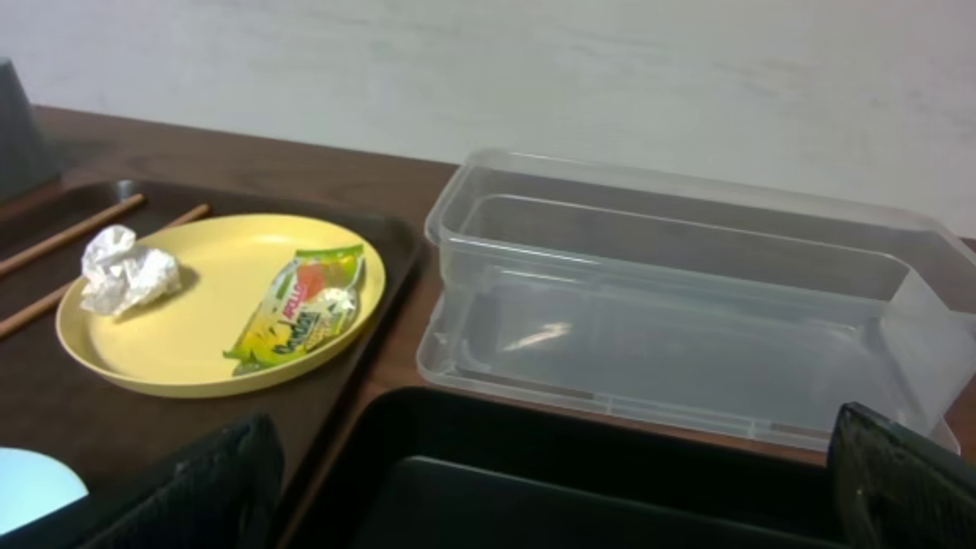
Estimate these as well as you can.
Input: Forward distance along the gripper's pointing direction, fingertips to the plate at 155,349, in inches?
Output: 7.7 inches.
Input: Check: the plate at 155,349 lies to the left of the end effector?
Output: Yes.
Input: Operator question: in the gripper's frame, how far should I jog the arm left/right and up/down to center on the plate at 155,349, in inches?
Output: 9.0 inches left; 4.5 inches down.
